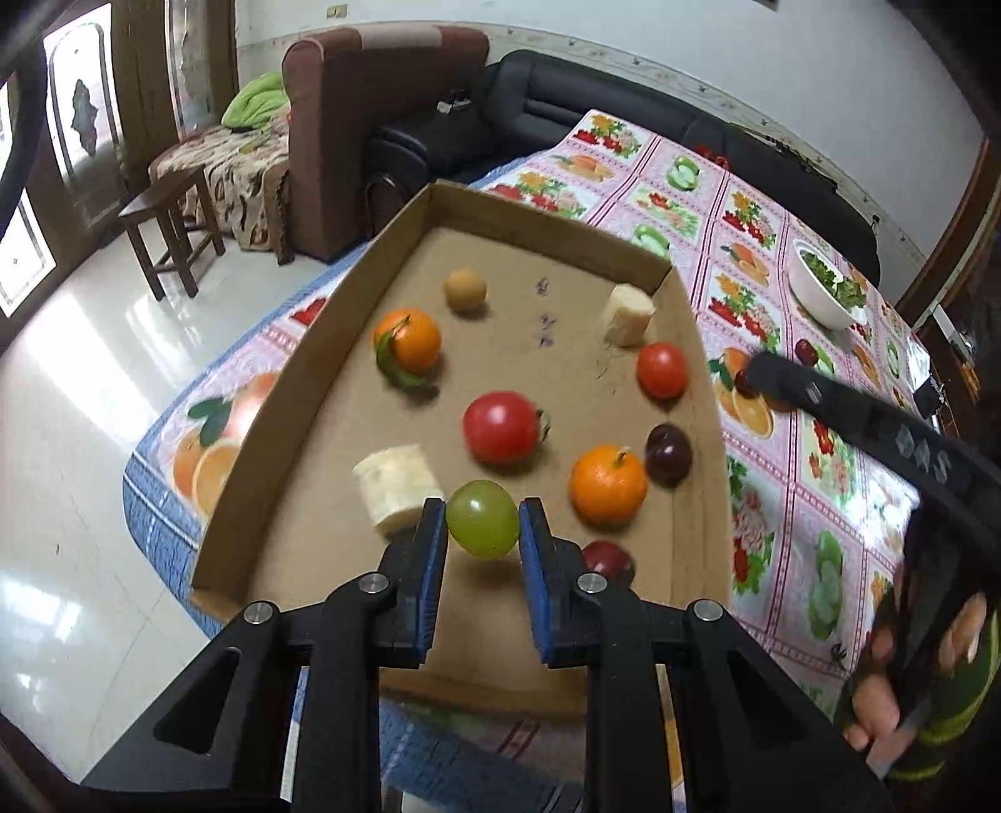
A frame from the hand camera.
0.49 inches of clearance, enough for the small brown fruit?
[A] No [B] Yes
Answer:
[A] No
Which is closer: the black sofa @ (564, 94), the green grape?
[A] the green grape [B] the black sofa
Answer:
[A] the green grape
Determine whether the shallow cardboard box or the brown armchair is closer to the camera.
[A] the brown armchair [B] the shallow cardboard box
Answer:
[B] the shallow cardboard box
